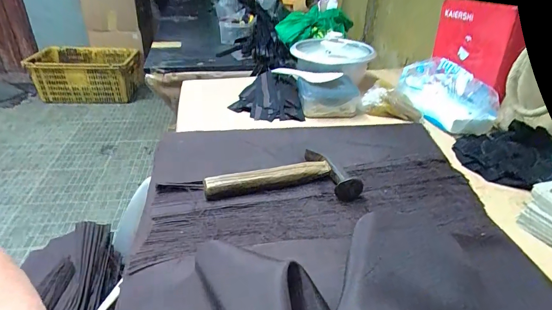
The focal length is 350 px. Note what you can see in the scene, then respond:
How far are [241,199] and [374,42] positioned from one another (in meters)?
1.32

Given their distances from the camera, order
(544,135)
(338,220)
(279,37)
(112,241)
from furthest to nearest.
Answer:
(279,37)
(112,241)
(544,135)
(338,220)

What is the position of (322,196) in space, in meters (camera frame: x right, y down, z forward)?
(0.064, 0.058, 0.480)

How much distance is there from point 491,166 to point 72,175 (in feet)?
6.87

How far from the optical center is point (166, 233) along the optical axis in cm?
40.2

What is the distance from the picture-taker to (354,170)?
53.6 centimetres

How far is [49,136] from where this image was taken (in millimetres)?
2308

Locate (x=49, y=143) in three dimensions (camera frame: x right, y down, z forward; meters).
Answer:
(-1.513, -0.076, 2.302)

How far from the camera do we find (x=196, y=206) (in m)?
0.45

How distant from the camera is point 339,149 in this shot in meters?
0.57

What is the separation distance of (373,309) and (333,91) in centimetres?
56.7

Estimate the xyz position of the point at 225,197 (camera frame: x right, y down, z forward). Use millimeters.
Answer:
(-67, 57, 460)

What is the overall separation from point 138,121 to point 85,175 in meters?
0.79

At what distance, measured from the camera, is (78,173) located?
200.5cm

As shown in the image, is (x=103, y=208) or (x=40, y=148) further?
(x=40, y=148)

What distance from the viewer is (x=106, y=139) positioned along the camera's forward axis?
2.39 m

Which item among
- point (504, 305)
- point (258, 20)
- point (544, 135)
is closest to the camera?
point (504, 305)

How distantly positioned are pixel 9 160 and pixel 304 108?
221.5 cm

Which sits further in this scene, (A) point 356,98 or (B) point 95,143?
(B) point 95,143

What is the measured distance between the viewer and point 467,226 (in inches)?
17.57

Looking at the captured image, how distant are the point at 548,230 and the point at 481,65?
51.5 cm

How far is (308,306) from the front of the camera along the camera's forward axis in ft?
0.82

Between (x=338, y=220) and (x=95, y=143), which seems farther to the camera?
(x=95, y=143)
